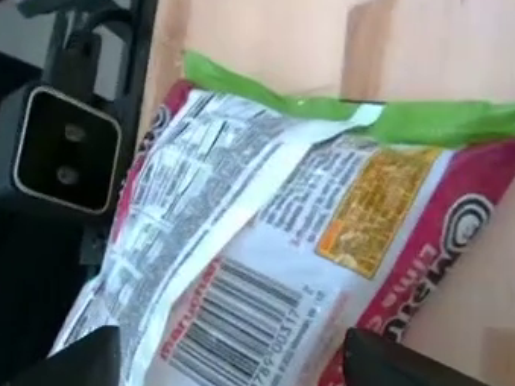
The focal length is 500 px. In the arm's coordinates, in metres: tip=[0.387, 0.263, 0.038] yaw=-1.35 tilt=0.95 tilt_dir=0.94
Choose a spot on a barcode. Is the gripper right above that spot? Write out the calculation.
Barcode: pixel (222, 350)
Going straight down, the gripper lands at: (246, 348)
Error right in the image ≈ -0.006 m
Error up in the image ≈ 0.000 m
Image right, in the arm's axes = (cos(yaw), sin(yaw)) = (cos(-1.35), sin(-1.35)) = (0.219, -0.976)
Image up, in the arm's axes = (-sin(yaw), cos(yaw)) = (0.976, 0.219)
Move = error right * image right + error up * image up = -0.006 * (0.219, -0.976) + 0.000 * (0.976, 0.219) = (-0.001, 0.006) m
Target = tip + move = (0.387, 0.263) + (-0.001, 0.006) = (0.386, 0.269) m
Distance to move = sqrt((-0.001)^2 + 0.006^2) = 0.006 m
Lined up (within 0.02 m)? 0.006 < 0.02, so yes
